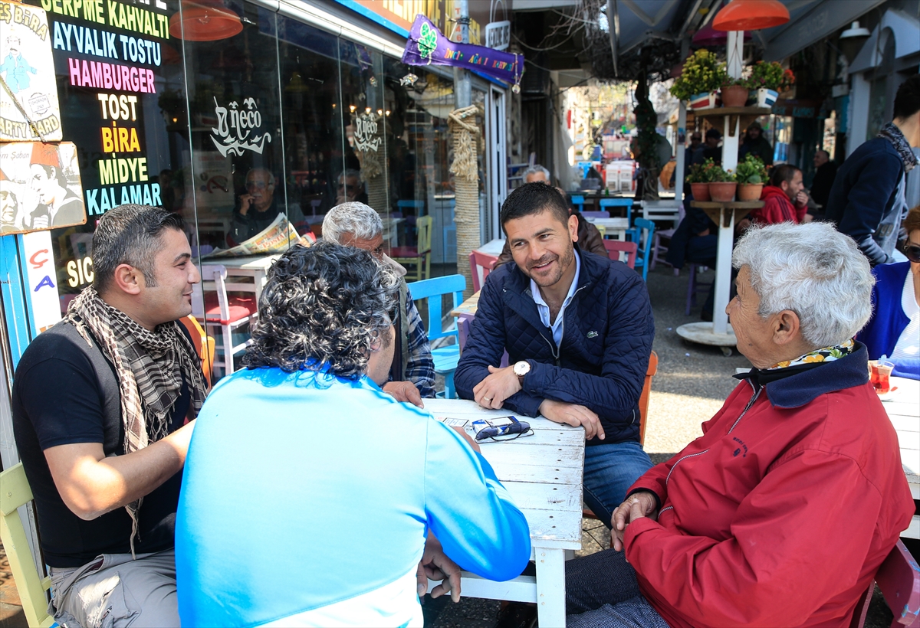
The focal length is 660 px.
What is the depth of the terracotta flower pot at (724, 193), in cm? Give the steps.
Edge pixels: (708, 190), (736, 190)
Real span ≈ 23.2 cm
Span in pixels = 736 - 708 = 28 px
Distance from the camera = focal length × real span / span in pixels = 660 × 23.2 / 28 = 546.9 cm
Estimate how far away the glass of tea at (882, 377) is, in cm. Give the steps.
Edge pixels: (878, 361), (878, 394)
Real span ≈ 11.9 cm
Span in pixels = 394 - 361 = 33 px
Distance from the camera = focal length × real span / span in pixels = 660 × 11.9 / 33 = 238.0 cm
